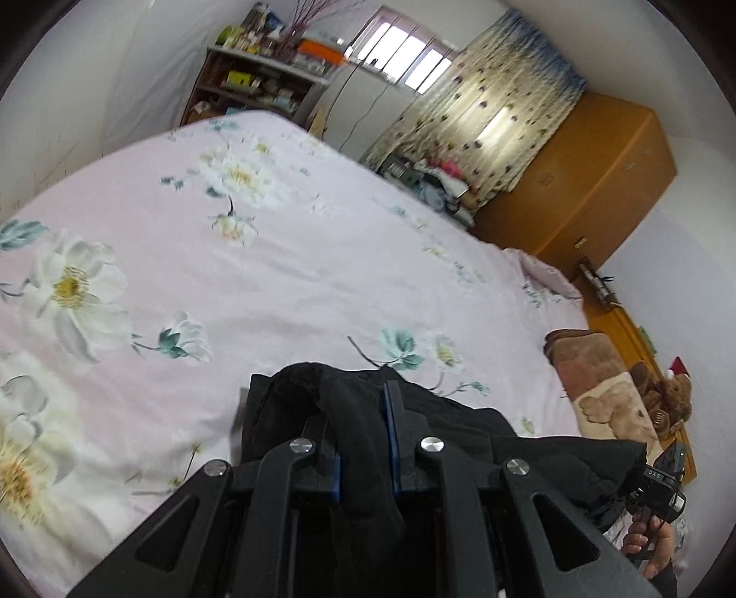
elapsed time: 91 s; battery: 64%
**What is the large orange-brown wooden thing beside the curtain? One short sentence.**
It is a wooden cupboard.

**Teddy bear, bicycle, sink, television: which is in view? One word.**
Bear

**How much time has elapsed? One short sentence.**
The elapsed time is 91 seconds.

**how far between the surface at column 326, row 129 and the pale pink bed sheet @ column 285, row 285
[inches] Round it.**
67 in

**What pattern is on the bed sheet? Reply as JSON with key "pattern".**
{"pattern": "floral"}

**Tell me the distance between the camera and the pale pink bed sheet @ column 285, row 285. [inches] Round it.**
15 in

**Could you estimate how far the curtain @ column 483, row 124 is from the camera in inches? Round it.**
58 in

